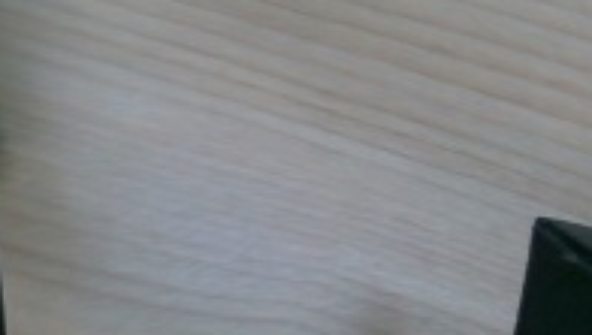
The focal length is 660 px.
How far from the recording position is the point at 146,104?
5.43 inches

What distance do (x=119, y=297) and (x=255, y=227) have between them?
3.1cm

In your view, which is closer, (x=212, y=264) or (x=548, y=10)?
(x=212, y=264)

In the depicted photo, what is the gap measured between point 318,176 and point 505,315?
1.83 inches

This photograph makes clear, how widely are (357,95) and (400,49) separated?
15 millimetres

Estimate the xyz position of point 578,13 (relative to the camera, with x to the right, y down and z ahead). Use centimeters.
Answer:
(6.4, -3.5, 16.3)

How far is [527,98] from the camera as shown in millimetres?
153

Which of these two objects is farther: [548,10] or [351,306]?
[548,10]

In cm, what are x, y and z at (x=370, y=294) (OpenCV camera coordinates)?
(1.4, 2.6, 13.4)

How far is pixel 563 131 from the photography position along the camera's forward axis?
0.152 meters

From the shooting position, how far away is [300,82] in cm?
14.5

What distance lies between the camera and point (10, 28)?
138 millimetres

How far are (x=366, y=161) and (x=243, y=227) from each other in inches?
1.18

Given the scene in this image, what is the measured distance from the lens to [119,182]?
0.132 meters

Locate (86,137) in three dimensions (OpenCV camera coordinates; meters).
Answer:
(-0.044, -0.006, 0.134)

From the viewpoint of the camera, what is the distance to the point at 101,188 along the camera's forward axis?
0.429 feet

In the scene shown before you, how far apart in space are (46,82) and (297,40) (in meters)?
0.055

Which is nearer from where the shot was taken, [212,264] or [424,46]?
[212,264]

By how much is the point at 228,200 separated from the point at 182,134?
17 millimetres

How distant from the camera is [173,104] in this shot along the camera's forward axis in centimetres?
13.9

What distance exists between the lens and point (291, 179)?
5.44 inches
